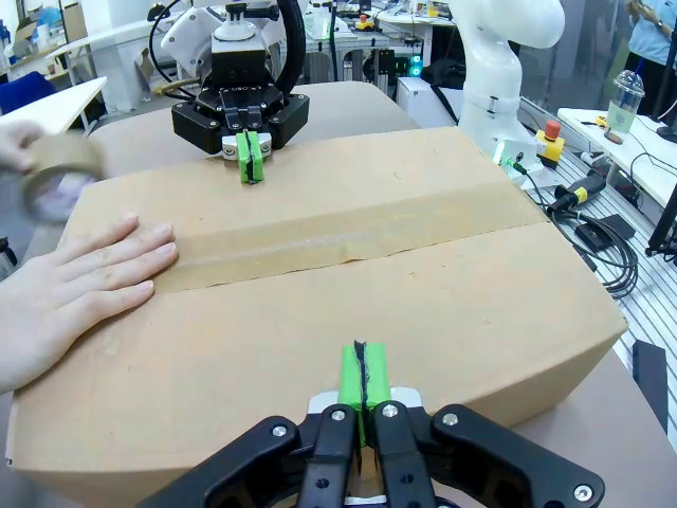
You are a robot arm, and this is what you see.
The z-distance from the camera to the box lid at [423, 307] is 7.8 inches.
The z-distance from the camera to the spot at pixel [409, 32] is 77.2 inches.
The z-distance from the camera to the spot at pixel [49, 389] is 6.1 inches.
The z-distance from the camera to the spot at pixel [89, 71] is 110.3 inches.
